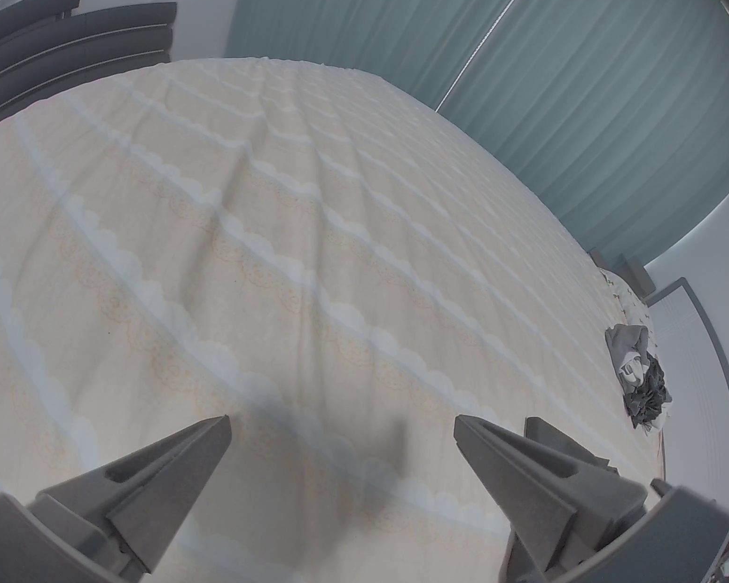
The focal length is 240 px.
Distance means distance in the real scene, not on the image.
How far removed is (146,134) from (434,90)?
150.4 centimetres

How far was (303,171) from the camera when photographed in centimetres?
22.0

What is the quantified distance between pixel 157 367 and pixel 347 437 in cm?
10.6

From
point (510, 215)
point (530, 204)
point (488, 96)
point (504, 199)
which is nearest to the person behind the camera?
point (510, 215)

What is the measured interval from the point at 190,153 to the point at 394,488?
0.984 ft

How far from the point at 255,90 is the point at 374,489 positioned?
506 mm

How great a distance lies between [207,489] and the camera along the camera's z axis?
7.5 cm

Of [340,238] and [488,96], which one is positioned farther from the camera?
[488,96]

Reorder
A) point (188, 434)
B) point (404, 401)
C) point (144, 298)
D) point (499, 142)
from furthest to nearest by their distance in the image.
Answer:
point (499, 142)
point (404, 401)
point (144, 298)
point (188, 434)

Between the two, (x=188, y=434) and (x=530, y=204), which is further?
(x=530, y=204)

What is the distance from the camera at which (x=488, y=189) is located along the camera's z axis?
0.528 m

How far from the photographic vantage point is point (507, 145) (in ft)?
3.867

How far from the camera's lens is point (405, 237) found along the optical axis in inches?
9.55

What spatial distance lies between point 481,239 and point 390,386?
0.903ft

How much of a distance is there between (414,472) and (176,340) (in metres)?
0.155

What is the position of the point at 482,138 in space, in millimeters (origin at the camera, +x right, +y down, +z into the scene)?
(695, -878, 1214)

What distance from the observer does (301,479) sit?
0.318 feet

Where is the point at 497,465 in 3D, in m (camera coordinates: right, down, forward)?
(0.042, 0.053, 0.060)

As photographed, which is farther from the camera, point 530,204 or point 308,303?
point 530,204

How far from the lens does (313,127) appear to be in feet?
0.961

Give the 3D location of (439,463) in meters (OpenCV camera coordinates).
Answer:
(0.050, 0.110, 0.134)

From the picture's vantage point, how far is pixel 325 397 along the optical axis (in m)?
0.126

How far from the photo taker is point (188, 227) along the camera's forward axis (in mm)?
136
